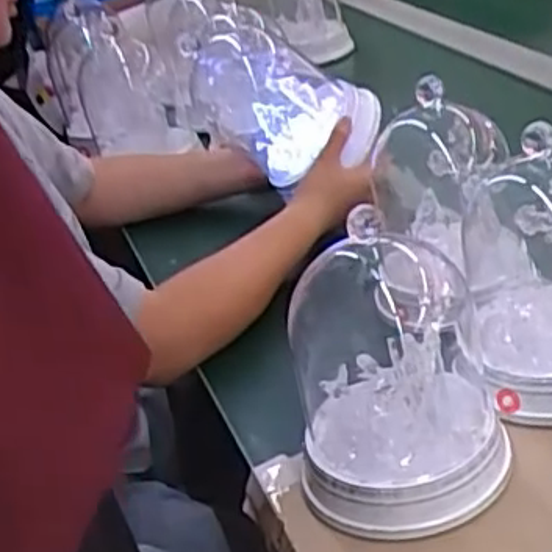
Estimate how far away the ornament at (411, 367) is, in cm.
59.3
